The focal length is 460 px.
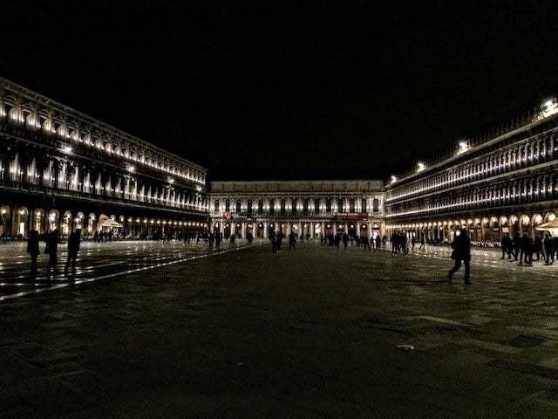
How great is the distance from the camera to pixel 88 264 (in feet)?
59.6

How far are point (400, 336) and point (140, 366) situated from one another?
3.31 meters

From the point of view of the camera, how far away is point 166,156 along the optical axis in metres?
73.2

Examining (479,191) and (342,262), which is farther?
(479,191)

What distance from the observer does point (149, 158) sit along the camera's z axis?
67.2 m

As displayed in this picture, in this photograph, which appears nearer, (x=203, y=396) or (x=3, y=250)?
(x=203, y=396)

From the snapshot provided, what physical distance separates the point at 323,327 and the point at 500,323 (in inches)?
109

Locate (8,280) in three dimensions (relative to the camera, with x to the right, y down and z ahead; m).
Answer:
(-7.17, 1.88, 12.22)

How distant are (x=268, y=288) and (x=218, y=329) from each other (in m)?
4.81

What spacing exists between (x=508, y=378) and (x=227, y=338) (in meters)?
3.20

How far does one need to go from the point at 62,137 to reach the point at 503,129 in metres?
46.3

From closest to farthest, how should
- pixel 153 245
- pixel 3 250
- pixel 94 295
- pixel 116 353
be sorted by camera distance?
pixel 116 353 → pixel 94 295 → pixel 3 250 → pixel 153 245

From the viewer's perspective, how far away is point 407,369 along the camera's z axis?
4605mm

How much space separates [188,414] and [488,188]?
178ft

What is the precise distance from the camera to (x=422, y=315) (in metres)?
7.65

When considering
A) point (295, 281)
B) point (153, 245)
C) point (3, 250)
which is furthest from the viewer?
point (153, 245)

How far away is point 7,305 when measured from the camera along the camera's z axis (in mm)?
8188

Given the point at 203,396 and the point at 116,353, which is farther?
the point at 116,353

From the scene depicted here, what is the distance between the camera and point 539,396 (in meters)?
3.86

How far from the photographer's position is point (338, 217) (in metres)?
54.0

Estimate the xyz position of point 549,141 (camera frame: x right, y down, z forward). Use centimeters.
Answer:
(2376, -593, 4047)

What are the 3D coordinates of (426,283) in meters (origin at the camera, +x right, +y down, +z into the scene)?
(4.07, 2.03, 12.70)

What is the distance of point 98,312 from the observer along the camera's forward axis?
25.3 feet
